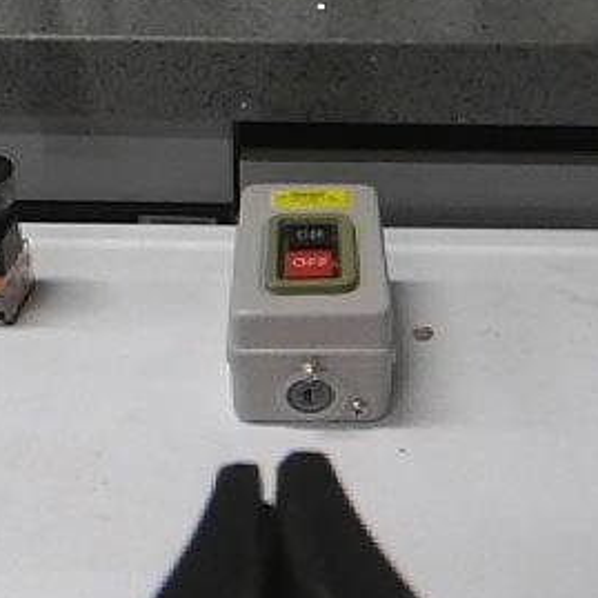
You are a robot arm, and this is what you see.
> Teleop here, how wide is the grey switch box so I can set the jaws? Don't use digits.
Six centimetres
> What's the depth of the grey switch box in this frame? Don't use digits.
Thirty-seven centimetres
